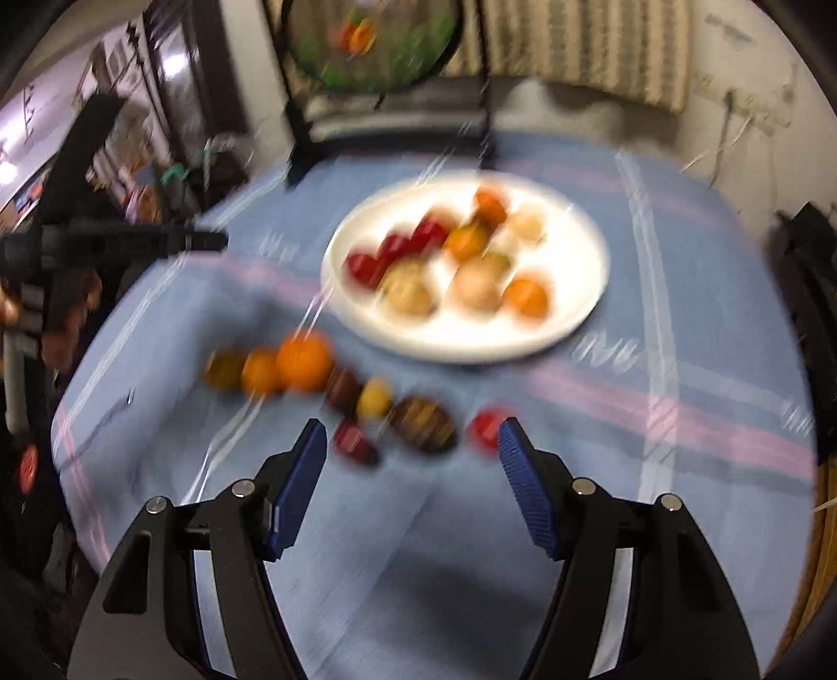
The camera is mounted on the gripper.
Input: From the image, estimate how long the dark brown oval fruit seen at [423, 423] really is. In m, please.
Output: 0.045 meters
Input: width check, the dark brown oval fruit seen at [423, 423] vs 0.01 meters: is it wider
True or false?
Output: true
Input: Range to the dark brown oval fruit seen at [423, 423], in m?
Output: 0.190 meters
